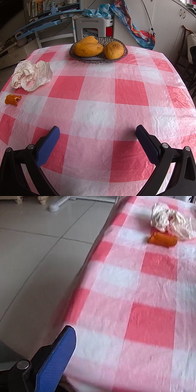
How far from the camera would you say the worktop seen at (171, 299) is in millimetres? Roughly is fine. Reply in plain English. 227 mm, roughly.
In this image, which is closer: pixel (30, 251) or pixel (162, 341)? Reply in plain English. Pixel (162, 341).
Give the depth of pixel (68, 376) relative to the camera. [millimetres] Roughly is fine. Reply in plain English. The camera is 181 mm from pixel (68, 376).
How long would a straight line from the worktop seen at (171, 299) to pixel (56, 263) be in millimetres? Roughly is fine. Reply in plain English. About 781 mm apart.
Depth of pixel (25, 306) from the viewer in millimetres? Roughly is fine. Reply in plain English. Somewhere near 760 mm.
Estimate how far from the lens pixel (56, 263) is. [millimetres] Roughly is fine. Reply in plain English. I'd say 922 mm.
